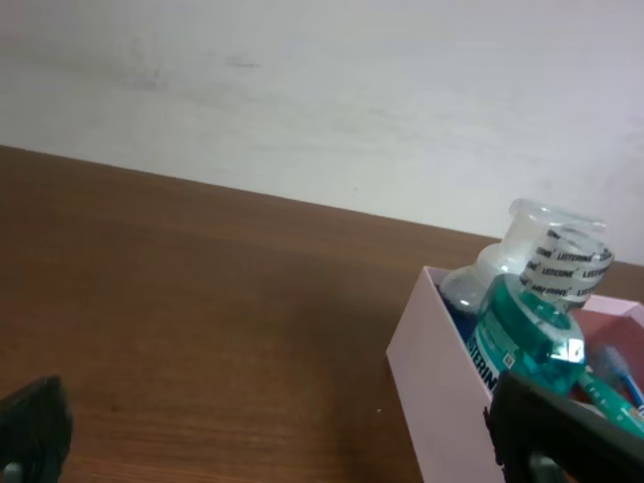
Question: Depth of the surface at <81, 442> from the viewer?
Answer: 24.7 cm.

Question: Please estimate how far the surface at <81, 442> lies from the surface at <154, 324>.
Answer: 11.4 cm.

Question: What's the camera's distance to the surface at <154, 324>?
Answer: 34.8 cm.

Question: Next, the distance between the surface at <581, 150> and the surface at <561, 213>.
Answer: 40.6 cm.

